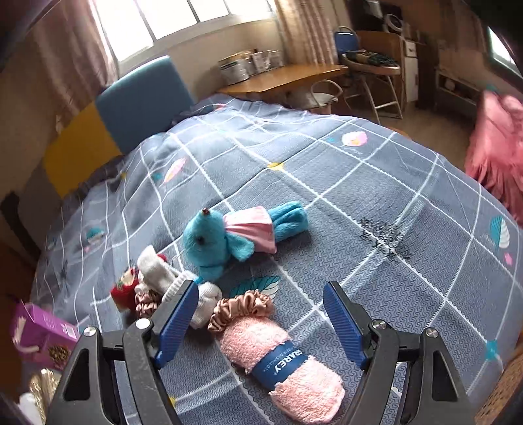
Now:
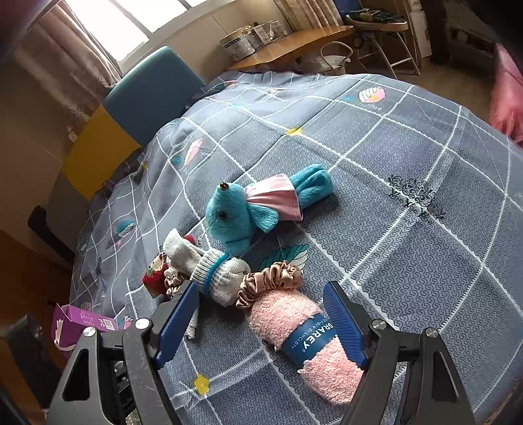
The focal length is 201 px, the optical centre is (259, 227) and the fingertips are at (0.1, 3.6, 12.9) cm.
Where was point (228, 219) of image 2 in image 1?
[205, 244]
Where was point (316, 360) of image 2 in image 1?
[287, 382]
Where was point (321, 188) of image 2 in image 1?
[297, 225]
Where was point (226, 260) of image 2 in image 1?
[200, 284]
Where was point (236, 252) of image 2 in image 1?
[209, 277]
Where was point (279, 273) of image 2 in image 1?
[253, 301]
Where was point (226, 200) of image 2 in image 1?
[206, 226]
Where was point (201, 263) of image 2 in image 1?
[176, 283]
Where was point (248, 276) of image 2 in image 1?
[222, 301]
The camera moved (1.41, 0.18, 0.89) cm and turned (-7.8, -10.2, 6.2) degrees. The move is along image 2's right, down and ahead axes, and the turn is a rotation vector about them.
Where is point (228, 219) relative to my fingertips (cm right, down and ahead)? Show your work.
In image 1: (205, 244)
Lens distortion: too large to triangulate
Depth ≈ 21.3 cm
Right of the camera = (x - centre x) * depth / focal length = (228 - 259) * 21.3 / 201 = -3.3 cm
Down from the camera = (y - centre y) * depth / focal length = (219 - 227) * 21.3 / 201 = -0.8 cm
Offset = (right, down, depth) - fingertips = (-3.3, -0.8, 21.3) - (0.1, 3.6, 12.9) = (-3.4, -4.4, 8.4) cm
Would the fingertips close on that exact spot? no
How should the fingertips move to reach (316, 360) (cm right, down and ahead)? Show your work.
In image 1: (287, 382)
Lens distortion: large, but it mostly cancels out here
Corrected for the turn = (287, 382) rotated by (7.8, 10.2, -6.2) degrees = (335, 343)
Parallax in x = 335 - 316 = 19 px
Pixels from centre = 335 - 259 = 76 px
Depth = (focal length * move right - pixels from centre * move ahead) / parallax = (201 * 1.41 - 76 * 0.89) / 19 = (283.41 - 67.64) / 19 = 215.77 / 19 = 11.4 cm
Right of the camera ≈ 3.9 cm
Down from the camera ≈ 9.3 cm
Offset = (right, down, depth) - fingertips = (3.9, 9.3, 11.4) - (0.1, 3.6, 12.9) = (3.8, 5.7, -1.5) cm
Would the fingertips close on that exact spot? no
